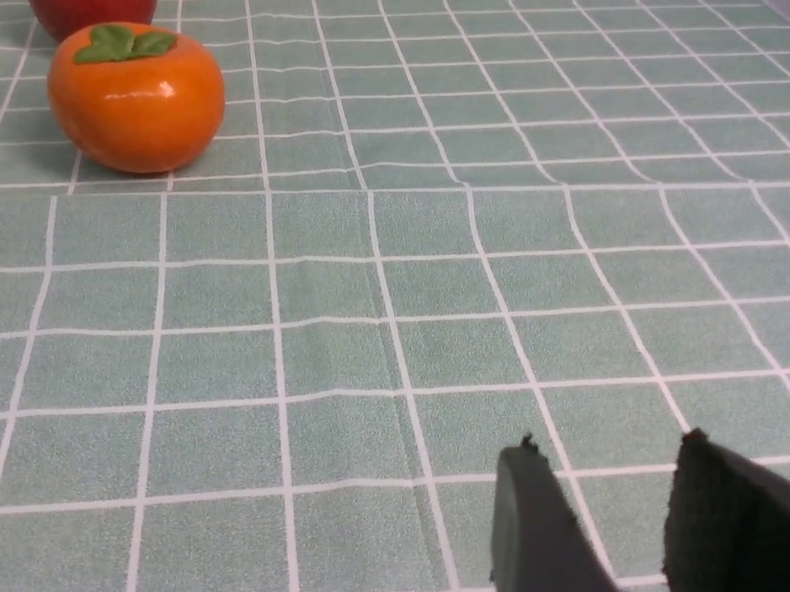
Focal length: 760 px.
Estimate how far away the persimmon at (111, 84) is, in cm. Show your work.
Actual size ≈ 8.2 cm
Endpoints: (54, 56), (214, 135)
Size in the image = √((214 - 54)² + (135 - 56)²) = 178 px
Distance from the camera = focal length × actual size / size in the image = 760 × 8.2 / 178 = 35.0 cm
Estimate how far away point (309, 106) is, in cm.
44.2
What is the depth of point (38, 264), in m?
0.328
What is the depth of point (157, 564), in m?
0.232
